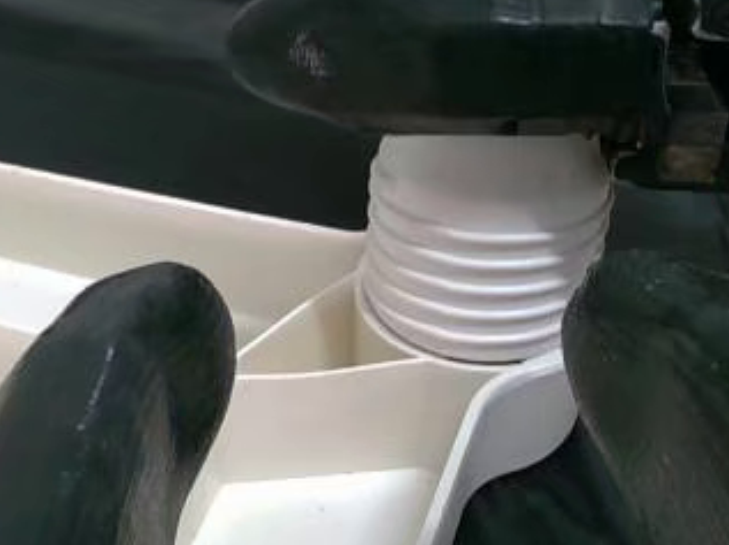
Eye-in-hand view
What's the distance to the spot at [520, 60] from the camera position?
5.4 inches
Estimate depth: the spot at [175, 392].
3.1 inches
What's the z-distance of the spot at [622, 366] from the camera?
3.5 inches
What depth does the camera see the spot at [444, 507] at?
6.9 inches
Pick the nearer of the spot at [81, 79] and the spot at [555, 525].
the spot at [555, 525]
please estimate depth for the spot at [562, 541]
8.3 inches
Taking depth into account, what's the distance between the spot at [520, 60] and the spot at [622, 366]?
2.5 inches
